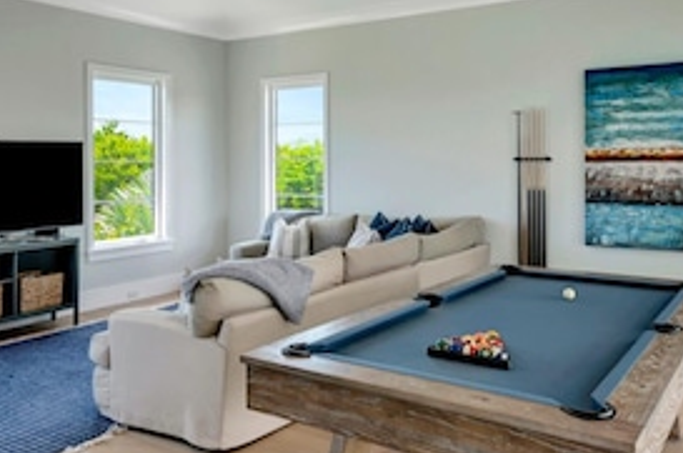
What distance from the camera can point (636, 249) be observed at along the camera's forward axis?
515cm

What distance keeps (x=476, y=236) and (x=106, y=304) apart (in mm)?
3617

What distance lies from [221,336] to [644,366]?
6.45ft

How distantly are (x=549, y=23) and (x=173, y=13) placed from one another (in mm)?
3820

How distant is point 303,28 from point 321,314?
417cm

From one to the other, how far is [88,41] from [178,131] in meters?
1.31

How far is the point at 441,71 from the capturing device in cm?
609

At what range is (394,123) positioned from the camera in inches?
253

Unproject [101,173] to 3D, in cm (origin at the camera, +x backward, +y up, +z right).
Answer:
(-672, 55, -232)

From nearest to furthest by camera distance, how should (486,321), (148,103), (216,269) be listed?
1. (486,321)
2. (216,269)
3. (148,103)

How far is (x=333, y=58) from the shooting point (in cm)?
680

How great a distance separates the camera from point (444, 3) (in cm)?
599

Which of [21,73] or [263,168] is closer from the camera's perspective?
[21,73]

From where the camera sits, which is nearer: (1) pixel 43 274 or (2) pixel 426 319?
(2) pixel 426 319

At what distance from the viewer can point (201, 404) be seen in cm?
346

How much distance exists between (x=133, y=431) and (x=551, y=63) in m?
4.12

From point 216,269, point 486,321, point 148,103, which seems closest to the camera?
point 486,321

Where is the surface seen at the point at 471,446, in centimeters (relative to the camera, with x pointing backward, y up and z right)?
(-180, -57, 35)

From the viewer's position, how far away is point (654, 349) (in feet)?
7.24

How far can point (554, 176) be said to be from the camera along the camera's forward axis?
550cm

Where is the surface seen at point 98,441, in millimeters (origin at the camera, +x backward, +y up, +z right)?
(-3665, -1076, -1222)

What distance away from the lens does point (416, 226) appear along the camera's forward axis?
593 centimetres

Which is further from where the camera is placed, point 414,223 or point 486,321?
point 414,223
